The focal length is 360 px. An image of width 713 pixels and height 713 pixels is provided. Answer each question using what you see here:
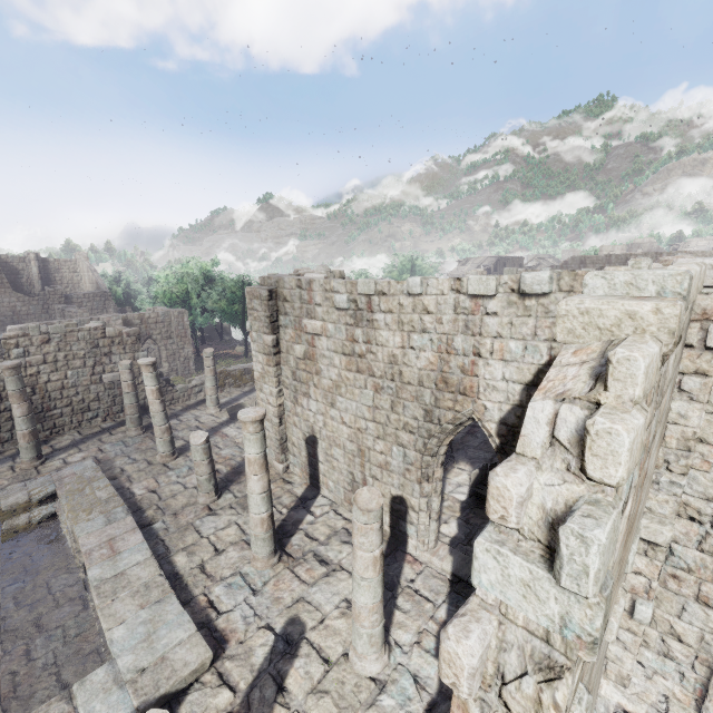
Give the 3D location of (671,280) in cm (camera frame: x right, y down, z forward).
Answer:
(259, -63, 294)

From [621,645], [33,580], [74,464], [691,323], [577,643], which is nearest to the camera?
[577,643]

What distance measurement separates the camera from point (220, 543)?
952 cm

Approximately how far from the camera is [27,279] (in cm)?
4462

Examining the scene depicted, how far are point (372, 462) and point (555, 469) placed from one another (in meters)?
7.75

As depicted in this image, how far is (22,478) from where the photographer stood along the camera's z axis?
1265cm

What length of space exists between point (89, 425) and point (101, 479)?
6522 mm

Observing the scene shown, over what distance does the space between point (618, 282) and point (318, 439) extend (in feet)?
30.8

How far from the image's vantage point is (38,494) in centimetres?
1120

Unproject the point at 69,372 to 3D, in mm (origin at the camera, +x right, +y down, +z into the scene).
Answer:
(-12812, 721, 15922)

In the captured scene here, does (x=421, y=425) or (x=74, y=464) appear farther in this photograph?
(x=74, y=464)

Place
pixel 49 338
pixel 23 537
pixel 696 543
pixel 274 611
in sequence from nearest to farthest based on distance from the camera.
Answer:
pixel 696 543
pixel 274 611
pixel 23 537
pixel 49 338

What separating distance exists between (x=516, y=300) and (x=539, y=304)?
1.33 ft

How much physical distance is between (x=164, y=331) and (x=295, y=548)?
26079 millimetres

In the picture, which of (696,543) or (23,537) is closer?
(696,543)

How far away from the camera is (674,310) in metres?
2.51

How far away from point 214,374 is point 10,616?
11.3 metres

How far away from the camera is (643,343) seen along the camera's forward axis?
234 centimetres

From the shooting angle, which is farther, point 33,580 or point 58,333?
point 58,333

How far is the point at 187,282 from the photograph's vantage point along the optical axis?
4012 centimetres

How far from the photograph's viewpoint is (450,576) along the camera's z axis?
838 cm

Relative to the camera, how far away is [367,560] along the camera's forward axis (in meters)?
5.87

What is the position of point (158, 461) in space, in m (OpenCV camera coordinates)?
(-7.43, 3.95, 13.39)
